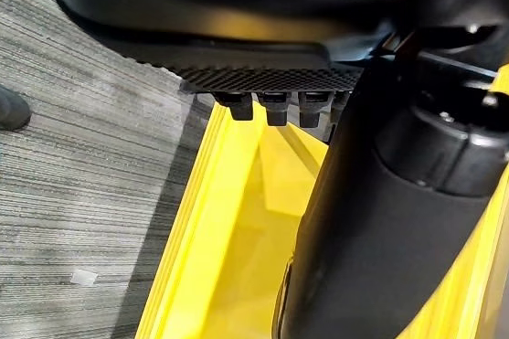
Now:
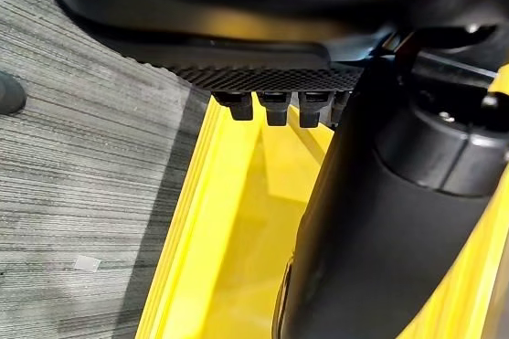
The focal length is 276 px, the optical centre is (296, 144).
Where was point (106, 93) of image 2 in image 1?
[108, 110]
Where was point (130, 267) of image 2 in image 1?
[126, 281]
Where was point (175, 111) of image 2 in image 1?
[176, 127]
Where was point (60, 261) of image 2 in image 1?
[57, 275]
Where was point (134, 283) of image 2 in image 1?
[130, 298]
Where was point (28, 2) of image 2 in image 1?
[37, 23]
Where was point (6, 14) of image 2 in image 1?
[15, 34]
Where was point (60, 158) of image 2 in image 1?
[62, 173]
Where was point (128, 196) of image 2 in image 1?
[126, 210]
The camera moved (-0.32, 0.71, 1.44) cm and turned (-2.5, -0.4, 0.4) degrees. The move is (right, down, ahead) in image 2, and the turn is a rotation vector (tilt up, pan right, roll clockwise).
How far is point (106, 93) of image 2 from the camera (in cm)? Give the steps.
Match in image 1: (108, 110)
Lens distortion: small
Corrected for the turn = (108, 110) rotated by (2.5, 0.4, -0.4) degrees = (109, 99)
Shift in y = 99 − 93 = 6 px, too small to triangulate
Estimated depth ≈ 47.3 cm
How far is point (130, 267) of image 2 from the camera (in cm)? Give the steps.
Match in image 1: (126, 281)
Lens distortion: small
Corrected for the turn = (126, 281) rotated by (2.5, 0.4, -0.4) degrees = (133, 267)
Shift in x = 133 − 130 = 3 px, too small to triangulate
Estimated depth ≈ 54.3 cm
